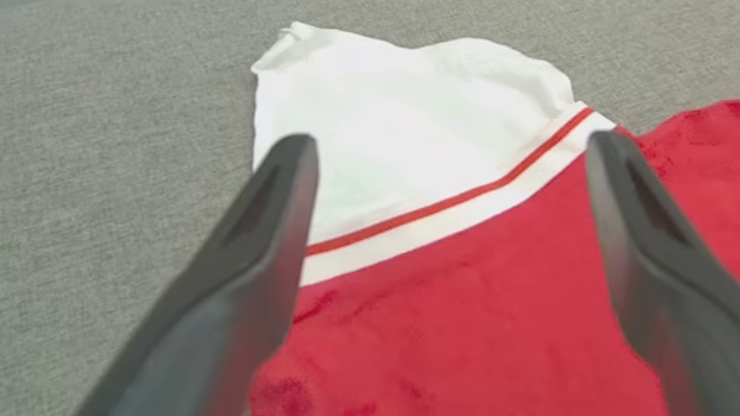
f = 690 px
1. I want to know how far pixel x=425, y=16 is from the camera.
32.5 cm
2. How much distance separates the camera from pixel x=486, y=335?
22.6 cm
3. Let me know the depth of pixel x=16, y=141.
26.6 cm
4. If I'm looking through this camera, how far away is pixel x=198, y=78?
29.1 cm
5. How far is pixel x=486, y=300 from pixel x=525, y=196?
4.6 cm
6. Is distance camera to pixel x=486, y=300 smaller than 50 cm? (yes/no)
yes
